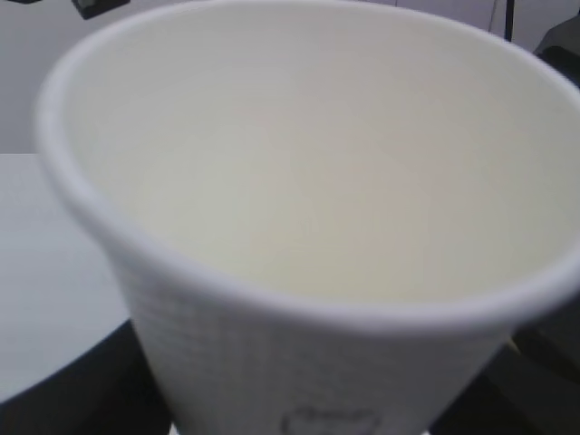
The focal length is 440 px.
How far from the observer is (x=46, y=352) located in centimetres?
35.2

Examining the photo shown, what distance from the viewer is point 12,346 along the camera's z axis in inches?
14.01

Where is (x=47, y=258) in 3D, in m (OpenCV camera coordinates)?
(-0.237, 0.055, 0.439)

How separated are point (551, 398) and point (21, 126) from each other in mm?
669

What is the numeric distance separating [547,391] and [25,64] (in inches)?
24.93

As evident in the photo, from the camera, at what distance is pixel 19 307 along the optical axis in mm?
388

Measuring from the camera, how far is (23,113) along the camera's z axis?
1.911 feet

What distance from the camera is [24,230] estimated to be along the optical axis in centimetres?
47.4

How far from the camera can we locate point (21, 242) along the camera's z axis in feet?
1.506

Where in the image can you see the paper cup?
[308,208]

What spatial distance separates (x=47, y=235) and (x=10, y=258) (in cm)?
4.2

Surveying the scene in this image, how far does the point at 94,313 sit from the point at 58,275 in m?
0.067

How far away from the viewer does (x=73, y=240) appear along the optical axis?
46.2 centimetres

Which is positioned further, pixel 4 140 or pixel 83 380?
pixel 4 140

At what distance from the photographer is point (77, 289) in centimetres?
40.6

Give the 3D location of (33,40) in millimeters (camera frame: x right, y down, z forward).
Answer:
(-306, -194, 536)
